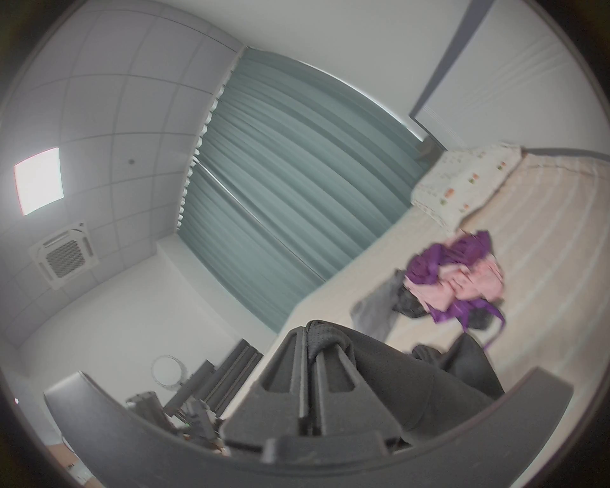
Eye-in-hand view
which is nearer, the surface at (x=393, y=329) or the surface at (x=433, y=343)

the surface at (x=433, y=343)

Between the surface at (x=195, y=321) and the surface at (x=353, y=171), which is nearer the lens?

the surface at (x=353, y=171)

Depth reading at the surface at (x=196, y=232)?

about 2.55 meters

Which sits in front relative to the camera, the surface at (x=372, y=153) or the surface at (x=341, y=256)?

the surface at (x=372, y=153)

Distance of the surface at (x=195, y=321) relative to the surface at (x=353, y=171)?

about 3.21 meters

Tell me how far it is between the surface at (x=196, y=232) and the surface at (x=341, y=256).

about 2.45 meters

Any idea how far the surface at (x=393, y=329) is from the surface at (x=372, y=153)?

about 1.39 meters

